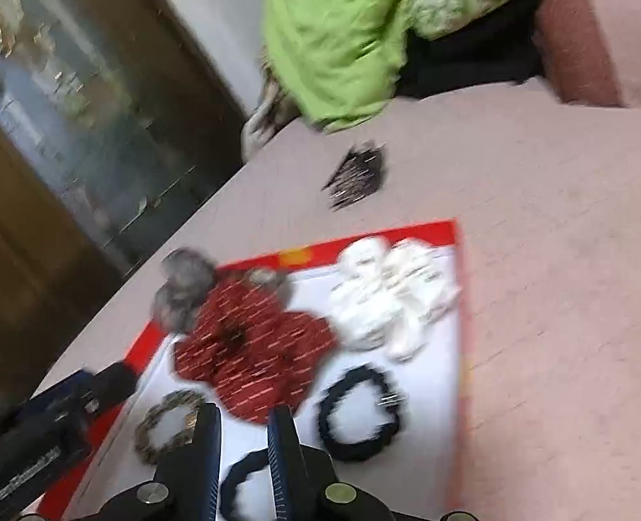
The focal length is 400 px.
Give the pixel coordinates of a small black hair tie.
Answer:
(247, 497)

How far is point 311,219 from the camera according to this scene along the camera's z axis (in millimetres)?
437

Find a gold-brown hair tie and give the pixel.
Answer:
(163, 426)

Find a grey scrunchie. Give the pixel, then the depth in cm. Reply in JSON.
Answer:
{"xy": [183, 276], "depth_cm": 28.7}

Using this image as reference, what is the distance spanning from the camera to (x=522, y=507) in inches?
5.40

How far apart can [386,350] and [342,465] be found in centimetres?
6.7

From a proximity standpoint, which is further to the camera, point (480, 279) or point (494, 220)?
point (494, 220)

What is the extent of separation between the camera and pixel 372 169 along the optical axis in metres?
0.42

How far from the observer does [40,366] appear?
0.72 meters

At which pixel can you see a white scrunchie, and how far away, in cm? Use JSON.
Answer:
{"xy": [390, 292], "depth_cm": 23.0}

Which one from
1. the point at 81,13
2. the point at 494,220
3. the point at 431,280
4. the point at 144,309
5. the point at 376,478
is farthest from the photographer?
the point at 81,13

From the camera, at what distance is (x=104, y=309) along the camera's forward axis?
20.41 inches

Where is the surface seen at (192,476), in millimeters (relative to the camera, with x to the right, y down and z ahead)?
(-26, 46, 74)

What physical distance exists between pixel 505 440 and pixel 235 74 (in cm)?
115.5

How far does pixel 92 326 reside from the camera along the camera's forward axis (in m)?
0.49

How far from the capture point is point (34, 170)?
710mm

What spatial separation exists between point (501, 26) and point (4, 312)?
107.1cm

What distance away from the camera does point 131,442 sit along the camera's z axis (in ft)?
0.83

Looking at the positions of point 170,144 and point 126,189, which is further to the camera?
point 170,144

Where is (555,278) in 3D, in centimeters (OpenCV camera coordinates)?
(15.9, 0.6, 23.5)

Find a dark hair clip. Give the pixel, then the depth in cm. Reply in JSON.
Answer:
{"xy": [358, 175], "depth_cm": 41.6}

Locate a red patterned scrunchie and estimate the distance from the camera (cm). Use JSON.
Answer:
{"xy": [254, 345], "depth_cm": 22.6}

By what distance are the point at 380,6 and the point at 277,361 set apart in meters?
0.56
